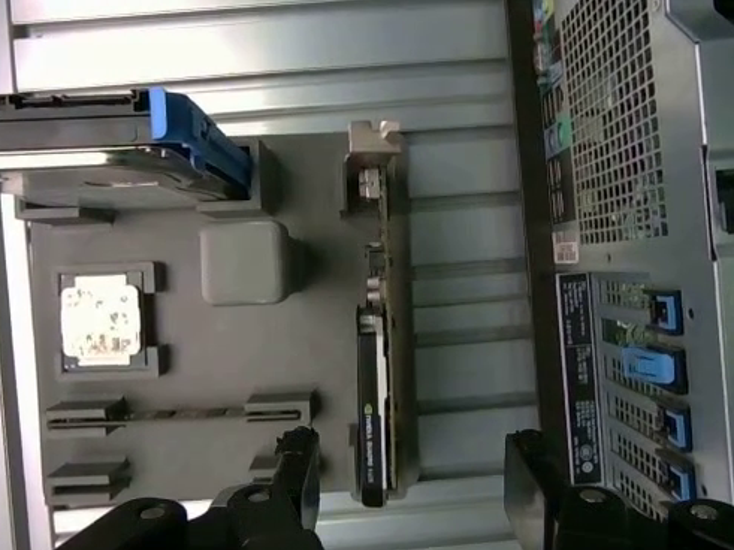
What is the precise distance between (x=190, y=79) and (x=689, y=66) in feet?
0.88

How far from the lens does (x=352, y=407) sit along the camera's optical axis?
34.4cm

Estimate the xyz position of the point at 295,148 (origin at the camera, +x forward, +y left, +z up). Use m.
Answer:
(0.342, 0.041, 0.073)

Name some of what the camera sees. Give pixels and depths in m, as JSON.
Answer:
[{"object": "gpu", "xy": [377, 350], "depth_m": 0.267}, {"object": "grey slotted holder tray", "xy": [204, 366], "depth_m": 0.343}]

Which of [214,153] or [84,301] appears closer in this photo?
[214,153]

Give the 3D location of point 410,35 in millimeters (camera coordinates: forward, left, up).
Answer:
(344, -26, 142)

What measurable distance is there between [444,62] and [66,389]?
0.954ft

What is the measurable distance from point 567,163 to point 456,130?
0.07m

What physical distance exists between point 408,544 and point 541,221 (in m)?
0.20

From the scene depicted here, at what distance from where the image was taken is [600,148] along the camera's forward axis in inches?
10.06

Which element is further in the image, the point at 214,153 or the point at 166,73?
the point at 166,73

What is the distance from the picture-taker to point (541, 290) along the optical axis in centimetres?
33.0

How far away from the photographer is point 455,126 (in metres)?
0.34

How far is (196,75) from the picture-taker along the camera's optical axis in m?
0.35

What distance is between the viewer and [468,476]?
0.35 m

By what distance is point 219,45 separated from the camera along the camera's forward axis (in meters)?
0.35

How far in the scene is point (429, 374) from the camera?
1.141 feet

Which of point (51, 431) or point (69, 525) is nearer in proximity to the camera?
point (51, 431)
